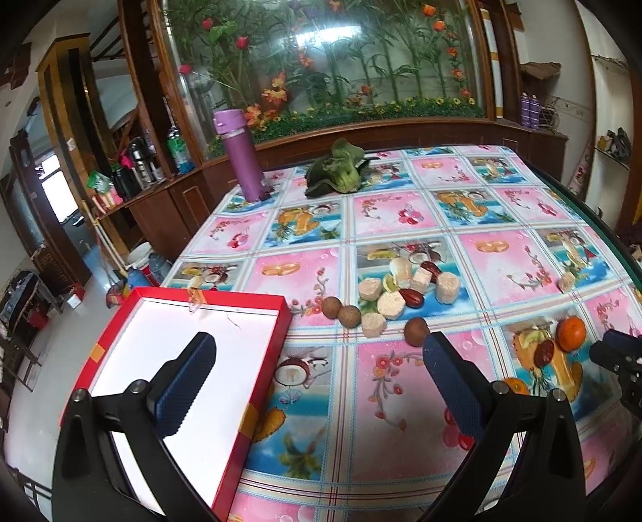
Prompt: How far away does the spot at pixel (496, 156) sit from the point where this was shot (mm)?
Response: Around 460 mm.

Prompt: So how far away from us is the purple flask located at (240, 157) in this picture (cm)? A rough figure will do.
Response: I'd estimate 47 cm.

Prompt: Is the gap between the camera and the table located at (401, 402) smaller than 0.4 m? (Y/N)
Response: Y

